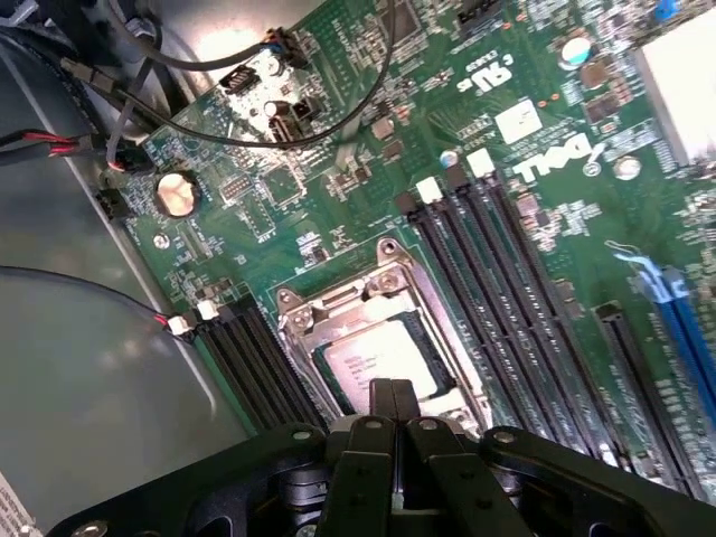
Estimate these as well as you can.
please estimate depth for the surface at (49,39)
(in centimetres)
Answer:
20.3 cm.
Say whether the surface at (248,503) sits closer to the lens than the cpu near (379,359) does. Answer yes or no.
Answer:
Yes.
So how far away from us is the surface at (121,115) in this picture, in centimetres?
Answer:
17.6 cm.
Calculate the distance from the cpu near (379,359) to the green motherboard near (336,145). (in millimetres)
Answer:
95 mm.
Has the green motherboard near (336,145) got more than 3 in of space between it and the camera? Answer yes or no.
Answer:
Yes.
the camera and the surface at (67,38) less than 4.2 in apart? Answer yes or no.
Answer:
No.
